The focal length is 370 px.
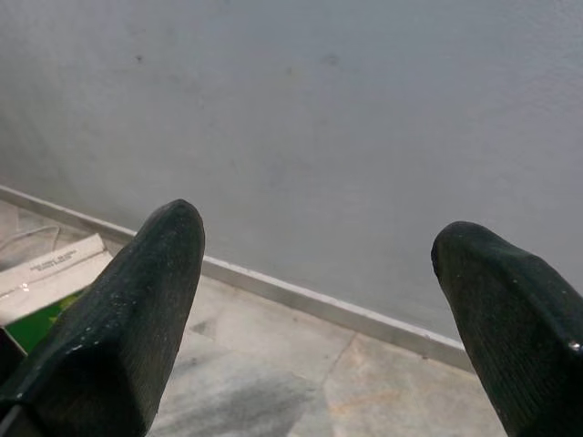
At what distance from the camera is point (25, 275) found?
3.021ft

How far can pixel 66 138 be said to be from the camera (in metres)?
0.990

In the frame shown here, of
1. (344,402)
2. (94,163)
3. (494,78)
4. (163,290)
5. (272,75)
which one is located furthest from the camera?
(94,163)

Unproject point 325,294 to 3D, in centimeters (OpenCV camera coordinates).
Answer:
(8.7, 19.8, 91.2)

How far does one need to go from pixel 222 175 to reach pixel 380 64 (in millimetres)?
426

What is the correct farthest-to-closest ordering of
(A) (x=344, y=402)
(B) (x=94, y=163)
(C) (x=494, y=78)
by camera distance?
(B) (x=94, y=163) → (A) (x=344, y=402) → (C) (x=494, y=78)

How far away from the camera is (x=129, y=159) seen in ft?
3.026

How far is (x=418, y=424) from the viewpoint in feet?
2.523

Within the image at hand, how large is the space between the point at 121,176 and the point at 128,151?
0.109 metres

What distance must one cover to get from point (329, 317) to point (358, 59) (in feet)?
2.094

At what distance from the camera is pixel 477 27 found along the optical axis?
439 millimetres

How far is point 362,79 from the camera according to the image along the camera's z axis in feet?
1.777

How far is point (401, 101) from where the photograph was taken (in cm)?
53.6

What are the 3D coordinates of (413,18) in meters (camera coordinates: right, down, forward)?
(0.155, -0.248, 0.464)

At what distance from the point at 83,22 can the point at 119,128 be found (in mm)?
225

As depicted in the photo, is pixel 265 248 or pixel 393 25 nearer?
pixel 393 25

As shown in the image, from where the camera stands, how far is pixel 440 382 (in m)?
0.822

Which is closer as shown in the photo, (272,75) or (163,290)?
(163,290)

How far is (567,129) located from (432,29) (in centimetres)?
21.3

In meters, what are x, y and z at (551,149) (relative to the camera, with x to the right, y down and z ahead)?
(0.347, -0.086, 0.486)

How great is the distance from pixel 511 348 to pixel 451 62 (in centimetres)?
49.3

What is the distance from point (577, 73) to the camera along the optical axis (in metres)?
0.425
